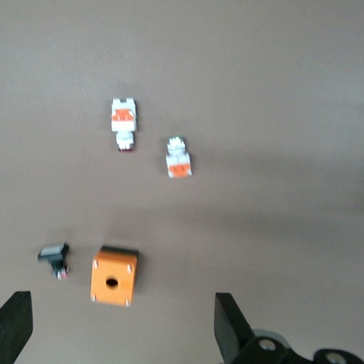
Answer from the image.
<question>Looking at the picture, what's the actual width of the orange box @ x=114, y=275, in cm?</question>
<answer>7.4 cm</answer>
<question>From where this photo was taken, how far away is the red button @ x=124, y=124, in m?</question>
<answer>0.497 m</answer>
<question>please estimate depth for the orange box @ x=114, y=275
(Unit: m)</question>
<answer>0.521 m</answer>
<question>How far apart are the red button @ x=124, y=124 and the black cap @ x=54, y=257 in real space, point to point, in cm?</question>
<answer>27.2 cm</answer>
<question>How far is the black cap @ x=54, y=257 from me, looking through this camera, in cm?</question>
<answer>56.4 cm</answer>
